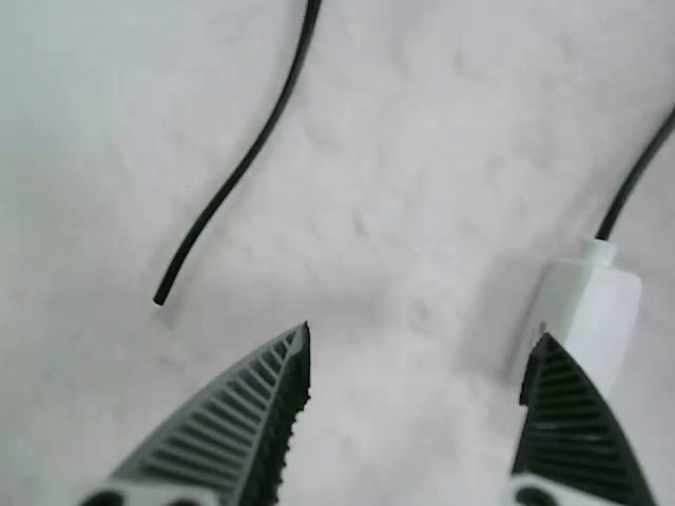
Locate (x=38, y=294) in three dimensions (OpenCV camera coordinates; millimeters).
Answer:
(-102, 17, 171)

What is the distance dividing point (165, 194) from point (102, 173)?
2.1 cm

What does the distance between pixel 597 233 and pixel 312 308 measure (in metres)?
0.093

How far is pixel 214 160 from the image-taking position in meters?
0.154

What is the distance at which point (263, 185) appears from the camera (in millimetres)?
154

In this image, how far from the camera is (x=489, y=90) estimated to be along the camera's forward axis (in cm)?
14.1

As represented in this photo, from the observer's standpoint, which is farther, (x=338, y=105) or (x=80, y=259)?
(x=80, y=259)

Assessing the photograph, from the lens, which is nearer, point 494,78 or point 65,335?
point 494,78

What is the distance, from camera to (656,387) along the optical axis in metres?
0.160

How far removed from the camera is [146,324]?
0.558 ft

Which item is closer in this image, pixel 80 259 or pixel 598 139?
pixel 598 139

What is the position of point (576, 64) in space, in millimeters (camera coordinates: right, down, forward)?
(72, -52, 138)

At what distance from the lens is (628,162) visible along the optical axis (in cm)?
14.3

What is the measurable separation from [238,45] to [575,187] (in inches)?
4.33

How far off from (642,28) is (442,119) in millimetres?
60

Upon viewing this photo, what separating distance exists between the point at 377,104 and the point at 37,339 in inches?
5.77

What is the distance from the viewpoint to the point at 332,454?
175 mm

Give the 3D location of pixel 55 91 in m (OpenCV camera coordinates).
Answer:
(-0.086, -0.049, 0.152)

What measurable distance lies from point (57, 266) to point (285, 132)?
0.306 feet

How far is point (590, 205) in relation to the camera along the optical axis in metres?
0.147

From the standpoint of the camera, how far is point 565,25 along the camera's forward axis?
0.445ft
